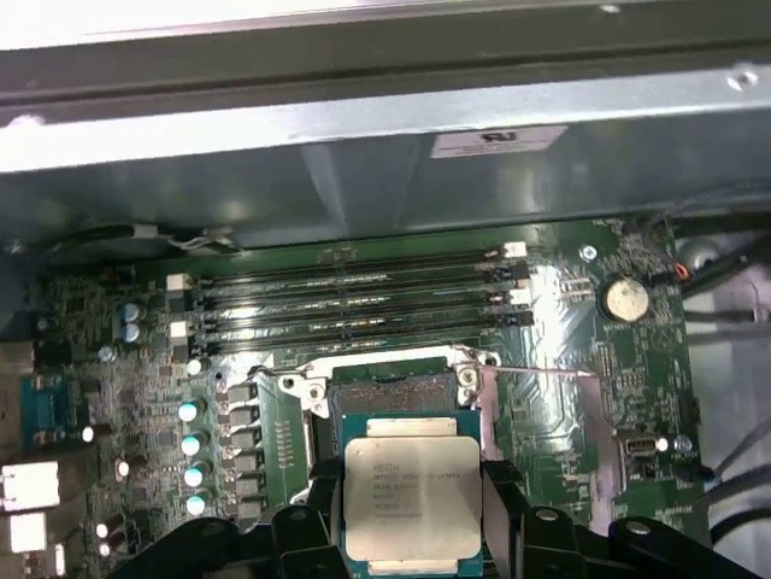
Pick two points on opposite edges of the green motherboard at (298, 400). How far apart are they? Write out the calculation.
Physical span ≈ 29.9 cm
Edge pixels: (55, 417), (689, 375)
Span in the image = √((689 − 55)² + (417 − 375)²) = 635 px
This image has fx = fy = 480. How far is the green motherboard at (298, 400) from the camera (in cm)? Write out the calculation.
Depth = focal length × physical span / span in the image = 480 × 29.9 / 635 = 22.6 cm
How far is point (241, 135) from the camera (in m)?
0.075
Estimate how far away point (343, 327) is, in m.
0.223
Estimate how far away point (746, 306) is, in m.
0.246
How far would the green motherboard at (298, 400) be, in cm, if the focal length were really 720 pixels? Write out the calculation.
Depth = focal length × physical span / span in the image = 720 × 29.9 / 635 = 33.9 cm
